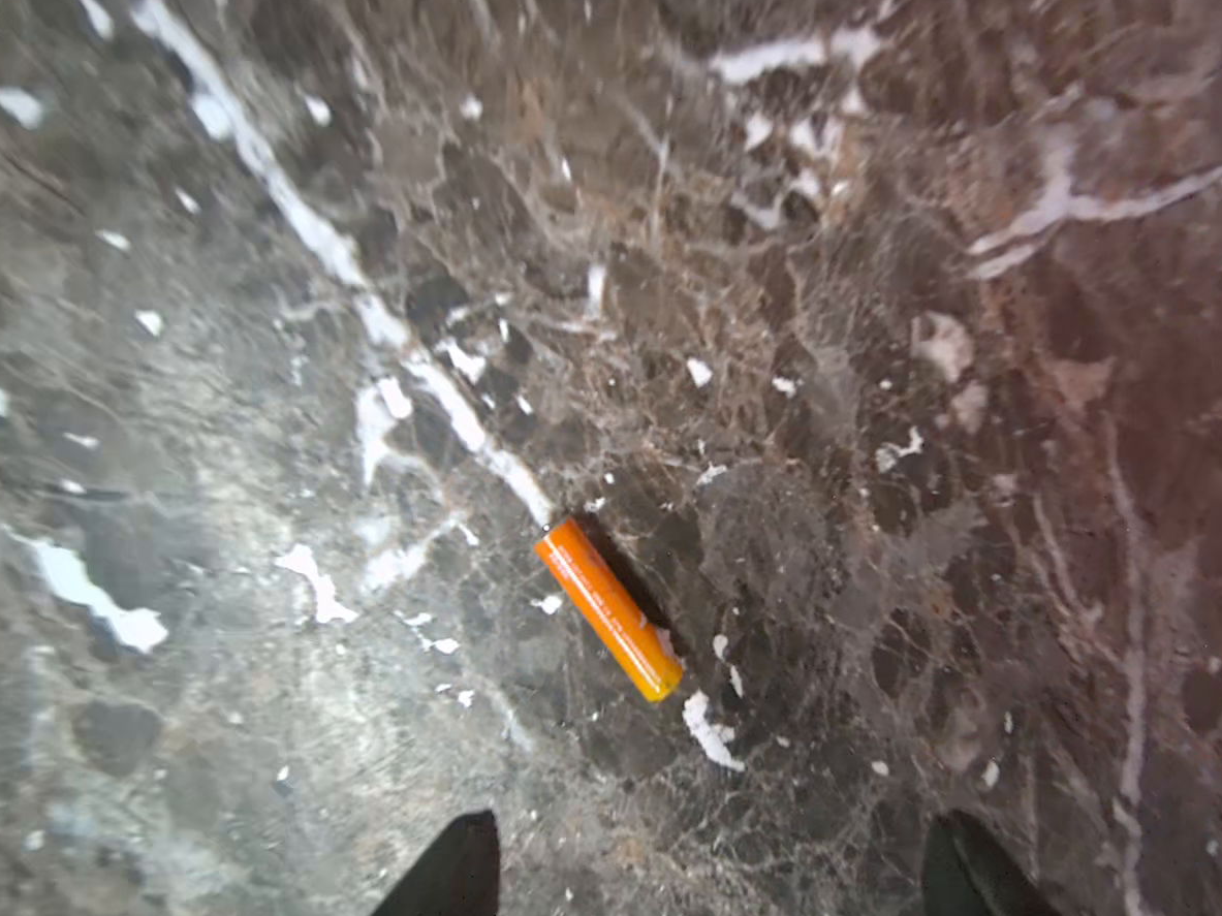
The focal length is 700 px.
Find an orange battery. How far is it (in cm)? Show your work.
Location: (635, 641)
Endpoints: (551, 531), (672, 690)
Size in pixels = sqrt((672 - 551)^2 + (690 - 531)^2) = 200 px
Actual size ≈ 4.4 cm
Depth = focal length * actual size / size in pixels = 700 * 4.4 / 200 = 15.4 cm
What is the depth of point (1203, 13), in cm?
16.8
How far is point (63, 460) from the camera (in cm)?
14.5
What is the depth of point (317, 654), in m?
0.153
